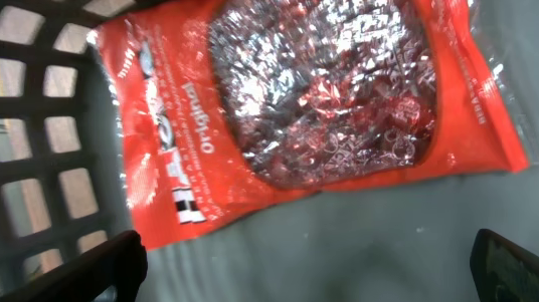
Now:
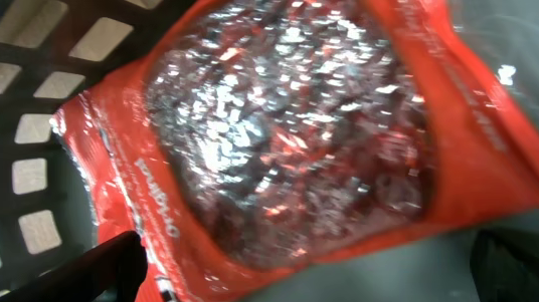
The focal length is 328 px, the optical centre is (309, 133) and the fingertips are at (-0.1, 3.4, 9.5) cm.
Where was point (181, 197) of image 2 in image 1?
[223, 120]
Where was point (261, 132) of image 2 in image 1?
[306, 79]
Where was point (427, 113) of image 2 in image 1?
[436, 89]
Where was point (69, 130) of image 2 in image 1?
[107, 48]
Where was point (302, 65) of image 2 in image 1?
[351, 32]
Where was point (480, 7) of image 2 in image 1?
[488, 18]
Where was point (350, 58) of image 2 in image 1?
[390, 35]
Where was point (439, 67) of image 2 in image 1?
[454, 56]
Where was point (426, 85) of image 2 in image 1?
[441, 68]
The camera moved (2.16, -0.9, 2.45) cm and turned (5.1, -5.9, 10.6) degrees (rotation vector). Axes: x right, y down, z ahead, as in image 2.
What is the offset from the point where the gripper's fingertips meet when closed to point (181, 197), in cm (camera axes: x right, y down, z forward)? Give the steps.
Match in image 1: (223, 120)
Lens distortion: small
Corrected for the turn = (223, 120) rotated by (-5.1, 5.9, -10.6) degrees = (260, 162)
Shift in x = 260 - 181 = 79 px
Pixels from centre = 260 - 309 = -49 px
Depth = (focal length · move right - pixels from centre · move ahead) / shift = (328 · 2.16 - (-49) · 2.45) / 79 = (708.48 - (-120.05)) / 79 = 828.53 / 79 = 10.5 cm
Right of the camera = (x - centre x) · depth / focal length = (181 - 309) · 10.5 / 328 = -4.1 cm
Down from the camera = (y - centre y) · depth / focal length = (197 - 133) · 10.5 / 328 = 2.0 cm
From the fingertips = (right, down, depth) - fingertips = (-4.1, 2.0, 10.5) - (-0.1, 3.4, 9.5) = (-4.0, -1.4, 1.0) cm
Would the fingertips close on that exact spot? maybe
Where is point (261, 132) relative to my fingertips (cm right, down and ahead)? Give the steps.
Match in image 1: (306, 79)
Lens distortion: small
Corrected for the turn = (306, 79) rotated by (-5.1, 5.9, -10.6) degrees = (332, 107)
Shift in x = 332 - 261 = 71 px
Pixels from centre = 332 - 309 = 23 px
Depth = (focal length · move right - pixels from centre · move ahead) / shift = (328 · 2.16 - 23 · 2.45) / 71 = (708.48 - 56.35) / 71 = 652.13 / 71 = 9.2 cm
Right of the camera = (x - centre x) · depth / focal length = (261 - 309) · 9.2 / 328 = -1.3 cm
Down from the camera = (y - centre y) · depth / focal length = (132 - 133) · 9.2 / 328 = 0.0 cm
From the fingertips = (right, down, depth) - fingertips = (-1.3, 0.0, 9.2) - (-0.1, 3.4, 9.5) = (-1.2, -3.4, -0.3) cm
Would the fingertips close on that exact spot? no
